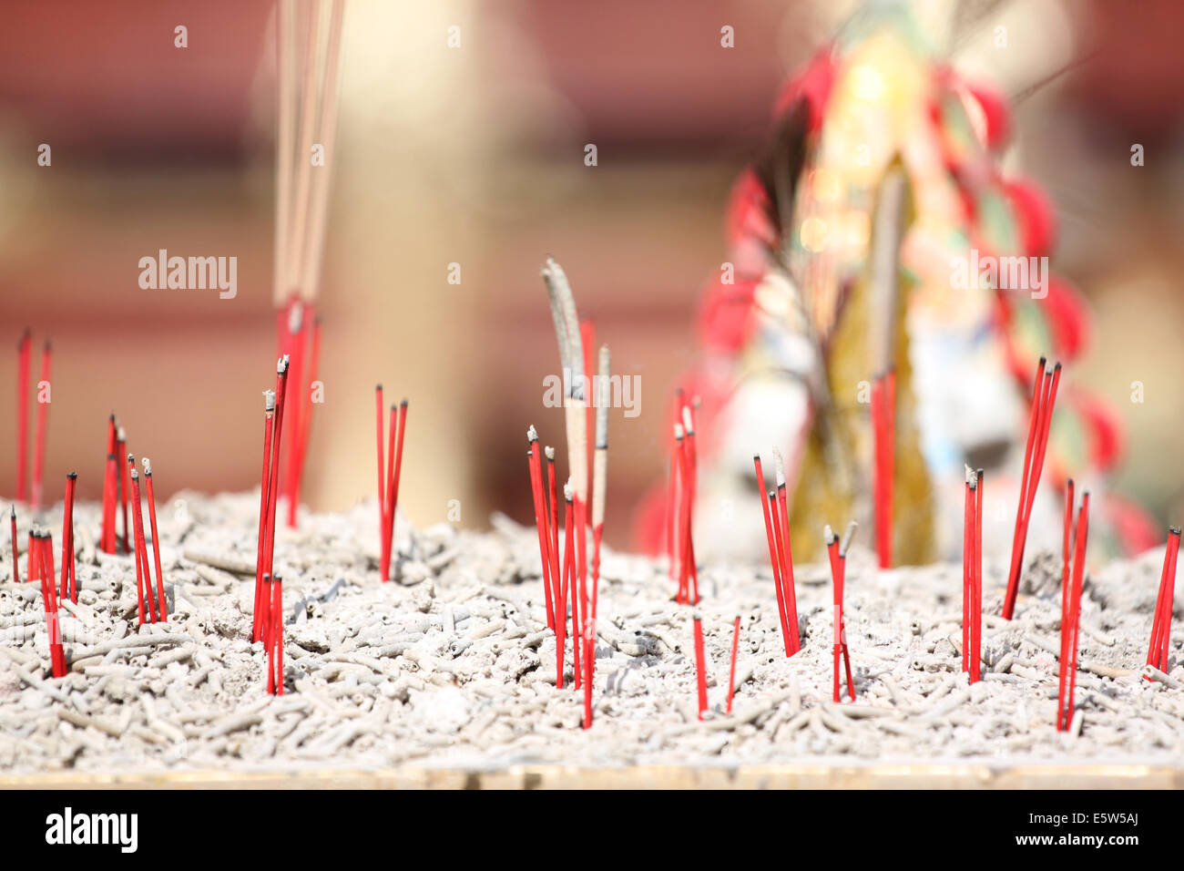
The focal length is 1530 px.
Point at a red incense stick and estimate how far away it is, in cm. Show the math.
Location: (273, 488)
Edges: (264, 642), (285, 355)
Apparent span = sqrt((285 - 264)^2 + (642 - 355)^2) = 288 px
Real span: about 10.3 cm
Depth = focal length * real span / apparent span = 1530 * 10.3 / 288 = 54.7 cm
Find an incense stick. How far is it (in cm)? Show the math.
Location: (599, 473)
Edges: (595, 618), (607, 345)
Apparent span = sqrt((607 - 595)^2 + (618 - 345)^2) = 273 px
Real span: about 10.1 cm
Depth = focal length * real span / apparent span = 1530 * 10.1 / 273 = 56.6 cm
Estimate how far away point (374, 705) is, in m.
0.530
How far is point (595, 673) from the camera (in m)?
0.555
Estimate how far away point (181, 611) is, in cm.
57.9
